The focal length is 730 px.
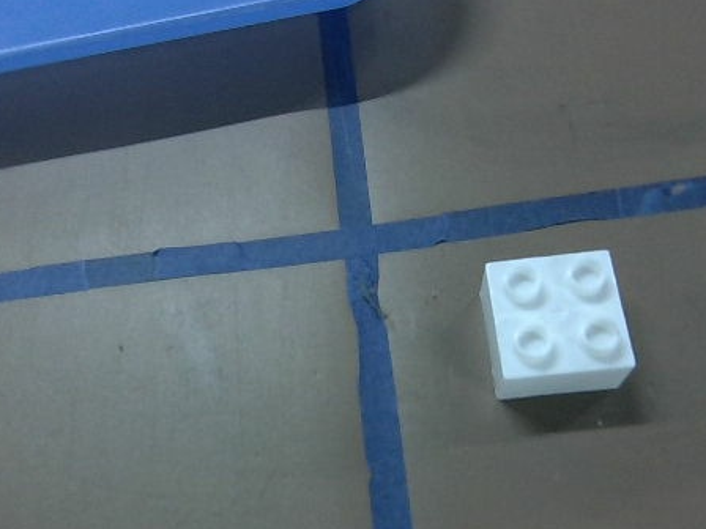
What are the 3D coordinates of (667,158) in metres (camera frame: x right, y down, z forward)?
(0.093, -0.031, 0.219)

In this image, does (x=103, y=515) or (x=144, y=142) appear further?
(x=144, y=142)

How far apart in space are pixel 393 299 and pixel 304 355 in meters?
0.030

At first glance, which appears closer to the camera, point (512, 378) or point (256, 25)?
point (512, 378)

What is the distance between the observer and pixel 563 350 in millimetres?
177

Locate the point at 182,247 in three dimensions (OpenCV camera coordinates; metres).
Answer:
(-0.052, -0.005, 0.223)

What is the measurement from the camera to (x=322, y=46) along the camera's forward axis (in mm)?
251

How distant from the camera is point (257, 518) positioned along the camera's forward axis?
0.608ft

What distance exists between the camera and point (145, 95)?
0.819ft

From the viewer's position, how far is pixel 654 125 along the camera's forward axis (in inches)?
8.86

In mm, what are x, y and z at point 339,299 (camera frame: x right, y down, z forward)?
(-4, 10, 210)

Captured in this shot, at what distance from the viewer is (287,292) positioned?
0.213m

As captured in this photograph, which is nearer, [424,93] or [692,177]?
[692,177]

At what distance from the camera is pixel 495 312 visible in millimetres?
183

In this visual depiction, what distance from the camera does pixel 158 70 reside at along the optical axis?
0.254 m

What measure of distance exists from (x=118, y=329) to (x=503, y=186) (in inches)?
4.78

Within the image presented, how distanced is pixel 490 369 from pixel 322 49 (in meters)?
0.123

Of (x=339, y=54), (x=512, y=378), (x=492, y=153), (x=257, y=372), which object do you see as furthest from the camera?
(x=339, y=54)

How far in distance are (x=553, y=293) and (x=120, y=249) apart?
129 millimetres

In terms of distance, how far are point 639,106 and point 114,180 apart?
6.52 inches

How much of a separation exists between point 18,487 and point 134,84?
13.5 cm

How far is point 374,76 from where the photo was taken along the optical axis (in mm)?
244

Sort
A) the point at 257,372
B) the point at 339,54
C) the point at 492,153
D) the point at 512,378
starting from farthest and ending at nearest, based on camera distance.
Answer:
the point at 339,54 > the point at 492,153 > the point at 257,372 > the point at 512,378
